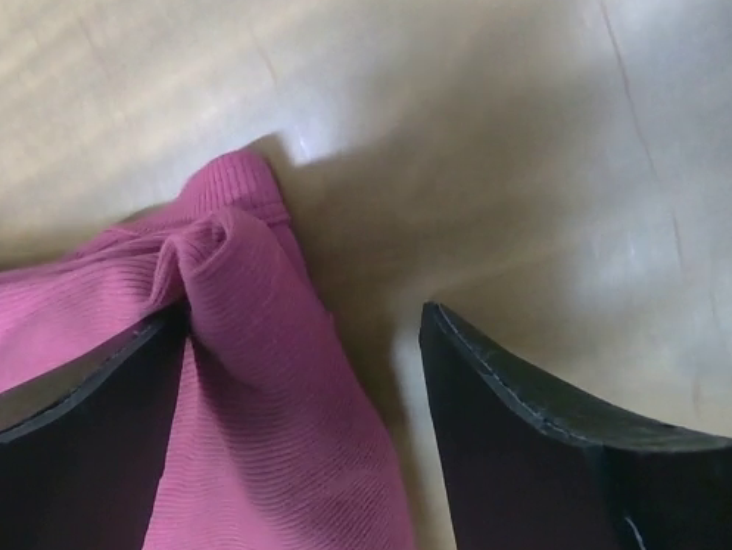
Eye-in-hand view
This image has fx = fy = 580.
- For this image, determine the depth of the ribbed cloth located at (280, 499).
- 14.1 cm
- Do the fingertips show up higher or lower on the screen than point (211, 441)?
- higher
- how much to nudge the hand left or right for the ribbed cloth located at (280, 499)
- 0.5 cm left
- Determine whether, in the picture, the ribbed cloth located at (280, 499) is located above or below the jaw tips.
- below
